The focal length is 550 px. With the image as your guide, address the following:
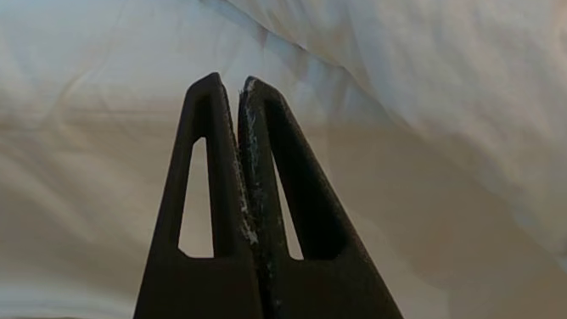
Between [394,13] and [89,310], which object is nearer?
[394,13]

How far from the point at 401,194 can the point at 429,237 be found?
0.134 feet

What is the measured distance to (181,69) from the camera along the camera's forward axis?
356 millimetres

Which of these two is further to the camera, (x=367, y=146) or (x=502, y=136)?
(x=367, y=146)

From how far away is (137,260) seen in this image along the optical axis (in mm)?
401

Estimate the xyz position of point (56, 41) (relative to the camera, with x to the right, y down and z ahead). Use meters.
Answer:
(-0.161, -0.084, 0.363)

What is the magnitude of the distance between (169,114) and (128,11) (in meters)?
0.09

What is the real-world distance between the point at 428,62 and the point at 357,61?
4.1 cm

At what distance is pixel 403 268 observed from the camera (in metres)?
0.43

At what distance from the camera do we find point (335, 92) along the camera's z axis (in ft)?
1.20

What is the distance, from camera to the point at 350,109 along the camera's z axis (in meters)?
0.36

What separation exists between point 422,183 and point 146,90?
19.6cm

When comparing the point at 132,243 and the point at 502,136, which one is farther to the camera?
the point at 132,243

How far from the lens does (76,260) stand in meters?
0.42

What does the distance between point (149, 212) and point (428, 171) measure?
19.1cm

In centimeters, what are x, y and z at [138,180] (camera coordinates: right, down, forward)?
(-10.2, 1.5, 37.7)

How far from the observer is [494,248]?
1.351ft

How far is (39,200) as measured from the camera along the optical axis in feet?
1.27

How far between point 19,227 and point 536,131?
0.35 metres

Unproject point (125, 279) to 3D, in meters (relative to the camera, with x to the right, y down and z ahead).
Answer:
(-0.124, 0.094, 0.420)

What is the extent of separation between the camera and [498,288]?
430 millimetres
